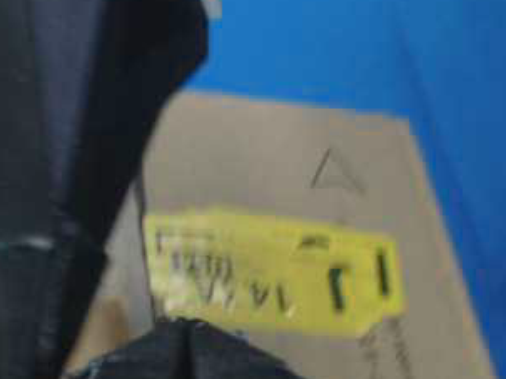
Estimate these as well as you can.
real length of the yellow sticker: 6.1 cm
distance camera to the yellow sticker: 25.0 cm
